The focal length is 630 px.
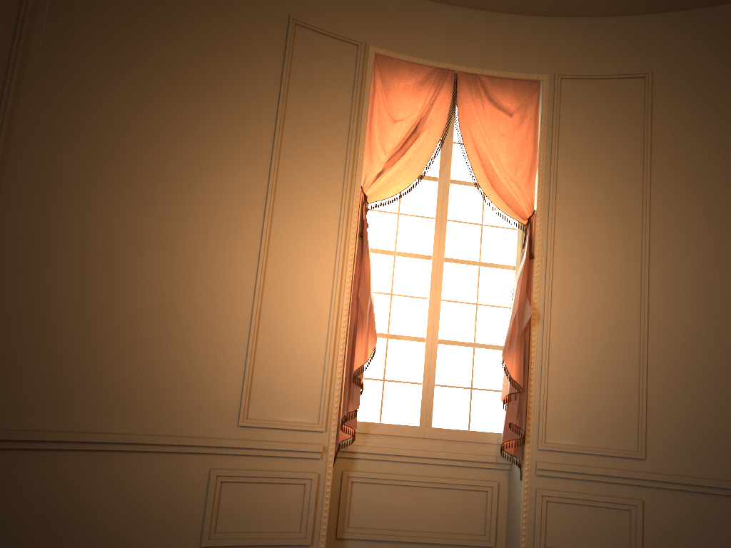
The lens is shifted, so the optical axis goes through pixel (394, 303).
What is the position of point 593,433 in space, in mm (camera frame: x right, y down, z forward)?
(1360, 891, 4330)

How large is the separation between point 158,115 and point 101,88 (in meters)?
0.34

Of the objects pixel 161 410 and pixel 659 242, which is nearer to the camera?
pixel 161 410

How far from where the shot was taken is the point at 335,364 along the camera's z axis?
425 cm

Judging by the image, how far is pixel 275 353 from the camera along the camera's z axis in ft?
13.4

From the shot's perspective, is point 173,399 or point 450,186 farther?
point 450,186

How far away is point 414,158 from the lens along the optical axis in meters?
4.60

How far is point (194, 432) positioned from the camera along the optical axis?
3780mm

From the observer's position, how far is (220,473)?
3.82 meters

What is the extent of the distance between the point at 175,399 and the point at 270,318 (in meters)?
0.77

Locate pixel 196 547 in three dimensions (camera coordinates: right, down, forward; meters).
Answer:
(-1.17, 1.44, 3.73)

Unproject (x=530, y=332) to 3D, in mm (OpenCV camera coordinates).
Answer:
(966, 212, 4518)

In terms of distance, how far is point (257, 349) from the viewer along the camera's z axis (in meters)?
4.04

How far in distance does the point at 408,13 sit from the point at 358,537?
3.85 metres

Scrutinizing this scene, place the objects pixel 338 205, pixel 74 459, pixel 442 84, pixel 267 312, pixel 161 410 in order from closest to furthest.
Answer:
pixel 74 459, pixel 161 410, pixel 267 312, pixel 338 205, pixel 442 84

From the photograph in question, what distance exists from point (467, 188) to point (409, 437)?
1.94 meters

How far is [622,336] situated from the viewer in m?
4.41

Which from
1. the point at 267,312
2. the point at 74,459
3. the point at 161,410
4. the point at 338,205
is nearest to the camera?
the point at 74,459

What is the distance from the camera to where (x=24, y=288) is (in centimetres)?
320

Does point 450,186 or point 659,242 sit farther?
point 450,186

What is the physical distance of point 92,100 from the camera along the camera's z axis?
11.5 feet

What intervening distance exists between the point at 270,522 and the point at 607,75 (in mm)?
3976

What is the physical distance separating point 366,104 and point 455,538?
3156 millimetres
